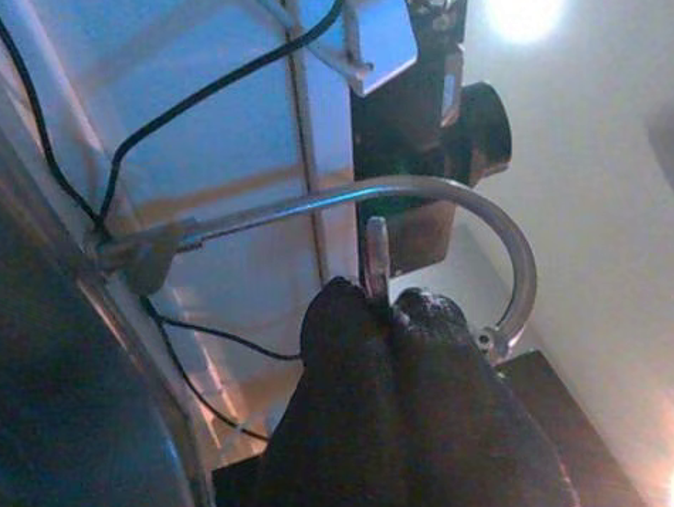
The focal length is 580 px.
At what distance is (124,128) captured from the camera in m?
0.437

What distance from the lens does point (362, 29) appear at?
1.266ft

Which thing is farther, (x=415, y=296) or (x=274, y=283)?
(x=274, y=283)

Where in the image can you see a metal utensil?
(373, 259)

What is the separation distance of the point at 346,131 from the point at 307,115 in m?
0.038

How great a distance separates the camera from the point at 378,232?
105mm

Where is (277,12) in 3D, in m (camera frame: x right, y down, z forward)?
(-0.040, -0.161, 0.390)

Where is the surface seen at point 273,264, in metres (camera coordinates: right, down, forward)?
(-0.069, 0.013, 0.614)

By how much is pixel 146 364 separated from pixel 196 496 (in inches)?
5.89

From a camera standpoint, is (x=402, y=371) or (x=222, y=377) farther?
(x=222, y=377)

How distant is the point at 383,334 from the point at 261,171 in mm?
435

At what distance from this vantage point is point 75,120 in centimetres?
41.1

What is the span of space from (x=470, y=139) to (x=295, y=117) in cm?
33.2

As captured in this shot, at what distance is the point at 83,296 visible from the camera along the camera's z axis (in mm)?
425

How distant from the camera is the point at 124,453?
535 mm

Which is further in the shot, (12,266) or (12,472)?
(12,472)

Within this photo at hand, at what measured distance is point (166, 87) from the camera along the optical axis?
41.9 cm

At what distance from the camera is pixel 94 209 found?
453 mm
